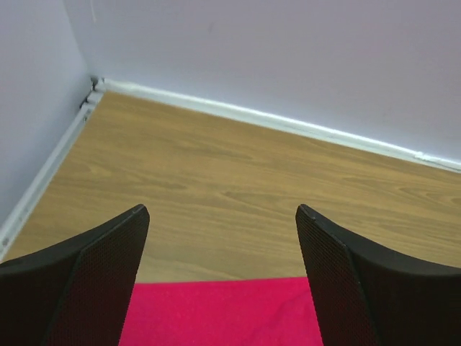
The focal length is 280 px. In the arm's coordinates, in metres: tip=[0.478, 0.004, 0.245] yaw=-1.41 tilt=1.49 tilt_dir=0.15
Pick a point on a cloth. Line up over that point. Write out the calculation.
Cloth: at (248, 313)
Spot straight below the gripper: (198, 300)
Error right in the image ≈ 0.059 m
Error up in the image ≈ -0.013 m
Image right, in the arm's axes = (cos(yaw), sin(yaw)) = (cos(-1.41), sin(-1.41)) = (0.160, -0.987)
Image up, in the arm's axes = (-sin(yaw), cos(yaw)) = (0.987, 0.160)
Move = error right * image right + error up * image up = 0.059 * (0.160, -0.987) + (-0.013) * (0.987, 0.160) = (-0.003, -0.060) m
Target = tip + move = (0.478, 0.004) + (-0.003, -0.060) = (0.475, -0.056) m
Length of the move = sqrt((-0.003)^2 + (-0.060)^2) = 0.060 m
Lined up to begin with (within 0.02 m)? 0.060 >= 0.02, so no
